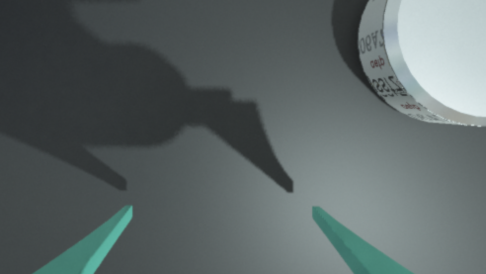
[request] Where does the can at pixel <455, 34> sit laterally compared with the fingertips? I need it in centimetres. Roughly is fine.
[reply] From here, 10 centimetres to the right.
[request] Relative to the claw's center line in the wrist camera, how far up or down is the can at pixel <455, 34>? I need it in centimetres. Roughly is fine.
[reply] Offset is 8 centimetres up.
